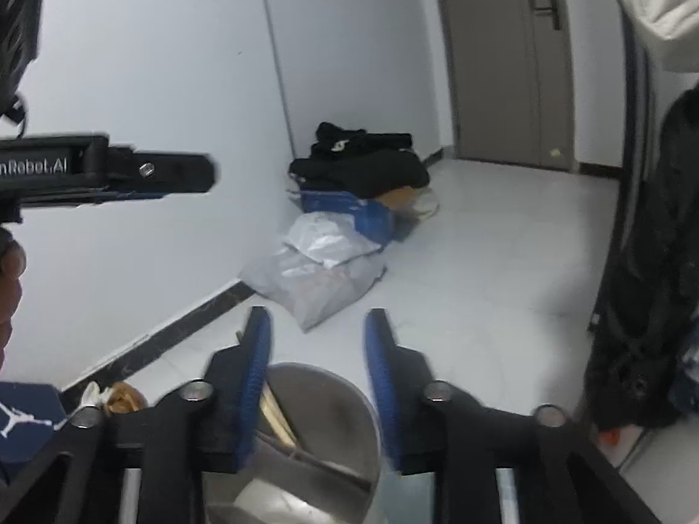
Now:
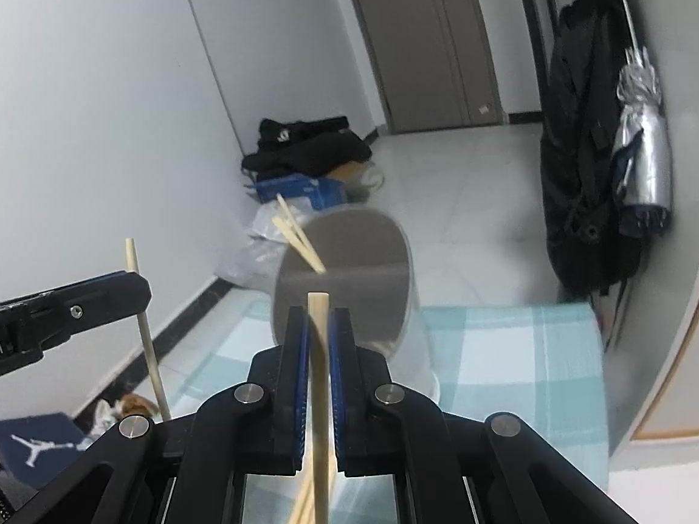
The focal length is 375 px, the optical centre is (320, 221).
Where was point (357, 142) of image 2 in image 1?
[416, 165]
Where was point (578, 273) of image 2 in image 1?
[609, 418]
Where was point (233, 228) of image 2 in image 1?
[268, 233]
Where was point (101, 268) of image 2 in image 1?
[118, 253]
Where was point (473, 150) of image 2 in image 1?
[536, 196]
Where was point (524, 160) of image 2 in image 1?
[588, 220]
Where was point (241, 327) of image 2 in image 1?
hidden
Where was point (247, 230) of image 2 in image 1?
[282, 236]
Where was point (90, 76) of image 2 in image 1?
[139, 51]
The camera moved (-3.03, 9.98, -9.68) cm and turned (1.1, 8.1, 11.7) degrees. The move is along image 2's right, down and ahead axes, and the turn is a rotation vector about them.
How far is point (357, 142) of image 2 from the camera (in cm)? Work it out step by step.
Match in image 1: (416, 165)
Lens distortion: small
Without the rotation = (416, 165) rotated by (-1.1, -8.1, -11.7) degrees = (349, 161)
Parallax in y = 161 - 142 = 19 px
Pixels from centre = 161 - 221 = -60 px
Depth = (focal length · move down - pixels from centre · move ahead) / parallax = (375 · 9.98 - (-60) · (-9.68)) / 19 = (3742.5 - 580.8) / 19 = 3161.7 / 19 = 166.4 cm
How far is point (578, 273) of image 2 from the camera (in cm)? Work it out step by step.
Match in image 1: (609, 418)
Lens distortion: too large to triangulate
Estimated depth ≈ 46.7 cm
